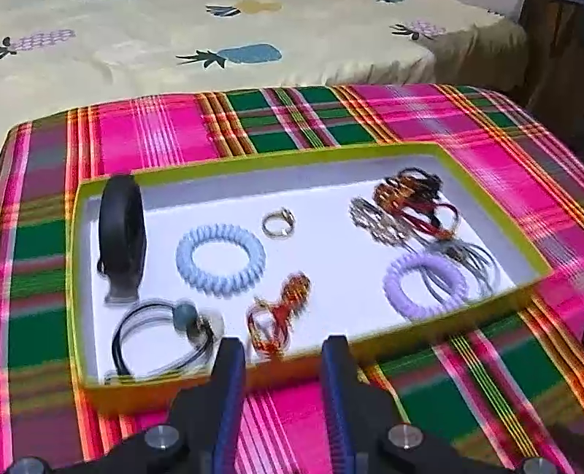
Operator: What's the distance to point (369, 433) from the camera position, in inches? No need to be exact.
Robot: 3
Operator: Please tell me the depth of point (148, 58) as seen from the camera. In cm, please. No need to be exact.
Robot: 67
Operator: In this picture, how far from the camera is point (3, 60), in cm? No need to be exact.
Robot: 64
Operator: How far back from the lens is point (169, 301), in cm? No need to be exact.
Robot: 25
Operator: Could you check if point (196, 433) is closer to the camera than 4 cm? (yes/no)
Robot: no
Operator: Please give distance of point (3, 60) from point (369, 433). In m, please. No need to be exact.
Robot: 0.86
